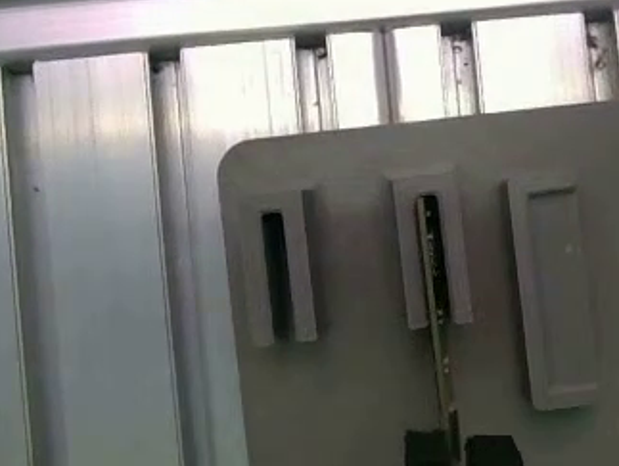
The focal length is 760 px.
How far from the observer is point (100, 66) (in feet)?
0.691

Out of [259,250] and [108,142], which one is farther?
[108,142]

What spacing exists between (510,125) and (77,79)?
0.117 m

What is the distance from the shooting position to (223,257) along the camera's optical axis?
0.685ft

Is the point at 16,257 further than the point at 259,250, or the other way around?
the point at 16,257

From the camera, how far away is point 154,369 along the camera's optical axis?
21.2 centimetres

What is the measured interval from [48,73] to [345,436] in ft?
0.410

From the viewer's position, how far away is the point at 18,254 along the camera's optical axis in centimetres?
21.5

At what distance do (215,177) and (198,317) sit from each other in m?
0.038

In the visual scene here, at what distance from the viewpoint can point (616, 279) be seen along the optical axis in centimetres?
19.2

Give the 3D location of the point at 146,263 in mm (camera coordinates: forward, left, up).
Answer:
(211, 43, -8)

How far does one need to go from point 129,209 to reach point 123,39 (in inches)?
1.81

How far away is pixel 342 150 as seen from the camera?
0.650ft

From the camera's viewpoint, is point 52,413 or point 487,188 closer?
point 487,188

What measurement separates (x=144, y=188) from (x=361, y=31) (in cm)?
7.2

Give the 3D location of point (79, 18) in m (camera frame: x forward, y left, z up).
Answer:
(0.210, 0.062, 0.058)

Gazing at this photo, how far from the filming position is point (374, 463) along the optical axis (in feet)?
0.658

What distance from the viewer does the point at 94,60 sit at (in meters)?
0.211

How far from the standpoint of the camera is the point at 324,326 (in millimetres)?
201

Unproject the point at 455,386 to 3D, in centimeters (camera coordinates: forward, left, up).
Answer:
(19.8, -3.8, -4.0)

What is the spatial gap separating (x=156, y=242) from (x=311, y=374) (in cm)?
5.4
